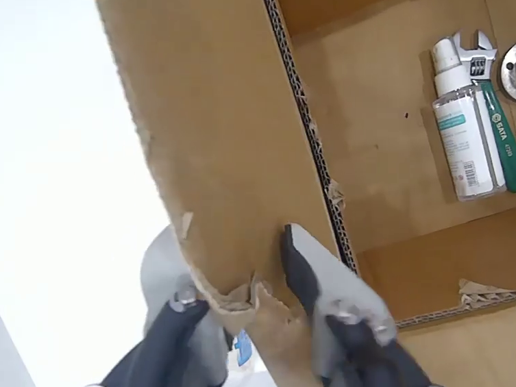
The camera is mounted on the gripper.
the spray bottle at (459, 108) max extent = 14.3 cm
